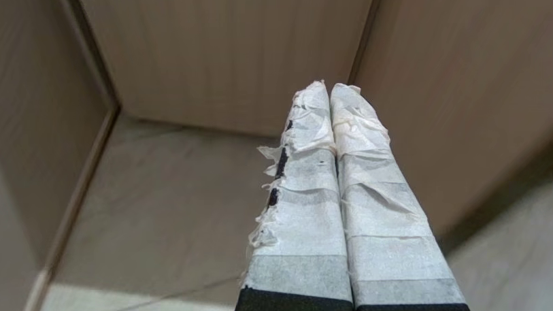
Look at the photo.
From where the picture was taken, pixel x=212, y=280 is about 0.810 m away.
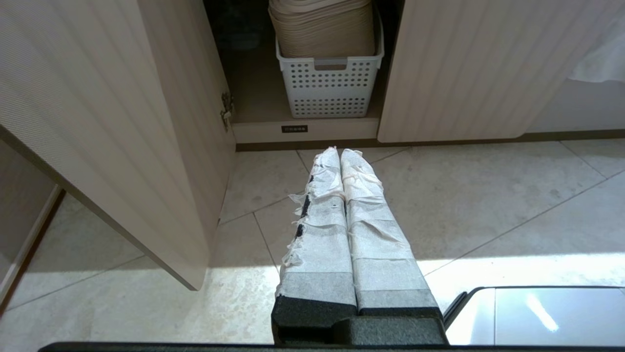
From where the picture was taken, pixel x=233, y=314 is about 0.694 m away.
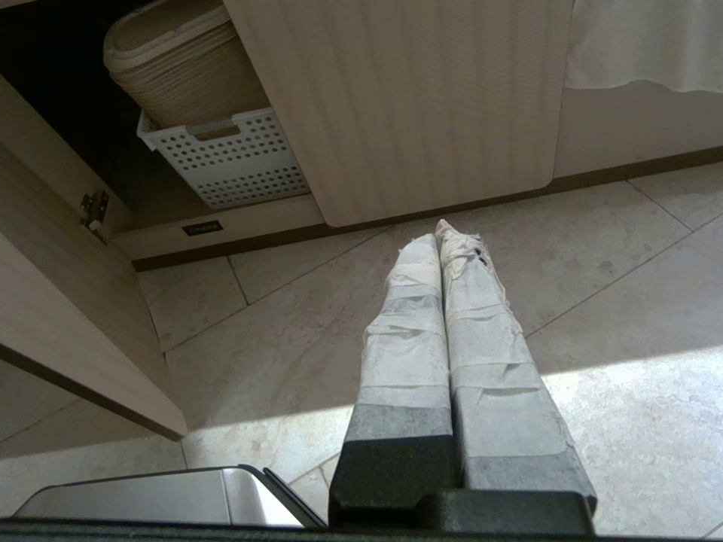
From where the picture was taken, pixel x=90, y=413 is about 0.880 m away.
